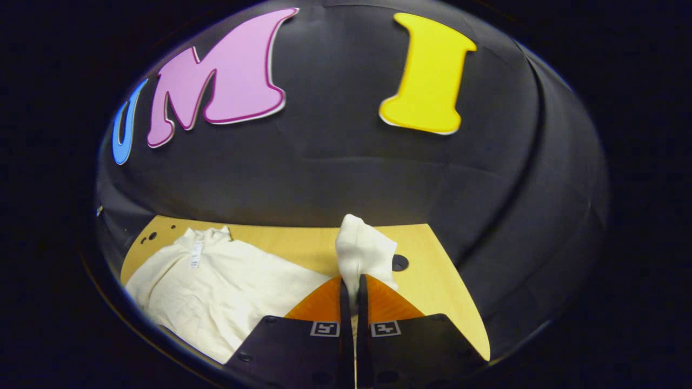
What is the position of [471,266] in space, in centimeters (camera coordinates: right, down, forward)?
(44.7, 27.4, 46.2)

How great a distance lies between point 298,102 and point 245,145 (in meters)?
0.136

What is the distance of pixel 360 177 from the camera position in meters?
0.359

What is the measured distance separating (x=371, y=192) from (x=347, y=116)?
0.195 m

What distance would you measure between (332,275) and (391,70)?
46.5 cm

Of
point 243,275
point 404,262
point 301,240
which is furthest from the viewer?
point 301,240

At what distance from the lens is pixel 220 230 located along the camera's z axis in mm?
412

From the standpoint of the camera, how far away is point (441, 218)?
474 mm

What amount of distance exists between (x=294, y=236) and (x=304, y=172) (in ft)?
0.668

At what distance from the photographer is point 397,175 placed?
363 millimetres

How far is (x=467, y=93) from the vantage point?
23.0 cm

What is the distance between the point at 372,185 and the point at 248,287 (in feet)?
1.199

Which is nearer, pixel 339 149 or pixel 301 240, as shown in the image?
pixel 339 149

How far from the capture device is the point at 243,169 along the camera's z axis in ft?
1.017

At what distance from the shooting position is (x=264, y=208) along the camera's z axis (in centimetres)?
39.5

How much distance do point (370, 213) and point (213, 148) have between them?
41.0cm

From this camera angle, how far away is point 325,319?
7.2 cm

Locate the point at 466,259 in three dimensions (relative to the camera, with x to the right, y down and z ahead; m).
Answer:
(0.432, 0.248, 0.481)

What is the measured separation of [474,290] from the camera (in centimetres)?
44.3

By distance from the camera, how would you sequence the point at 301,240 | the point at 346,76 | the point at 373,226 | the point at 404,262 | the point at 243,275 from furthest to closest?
the point at 373,226 > the point at 301,240 > the point at 404,262 > the point at 243,275 > the point at 346,76

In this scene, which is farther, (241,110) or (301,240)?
(301,240)

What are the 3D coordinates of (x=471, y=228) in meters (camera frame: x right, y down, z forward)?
(0.404, 0.109, 0.452)

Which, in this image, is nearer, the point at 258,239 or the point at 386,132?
the point at 386,132
